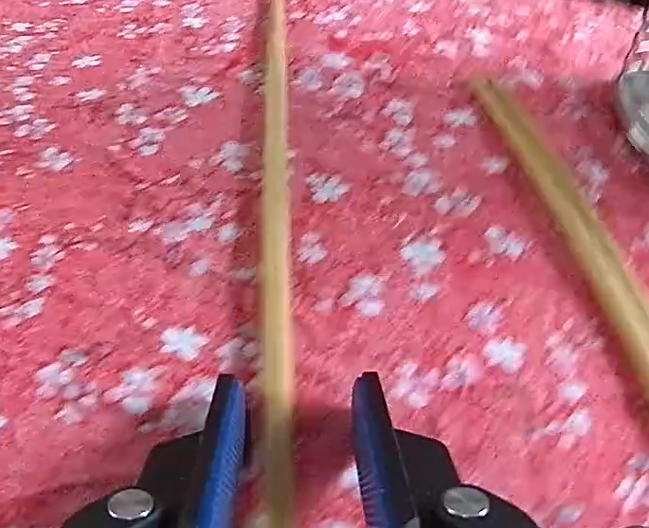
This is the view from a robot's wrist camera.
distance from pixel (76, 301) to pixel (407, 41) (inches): 6.5
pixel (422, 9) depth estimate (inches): 9.7
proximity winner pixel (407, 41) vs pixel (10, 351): pixel (10, 351)
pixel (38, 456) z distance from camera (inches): 4.5
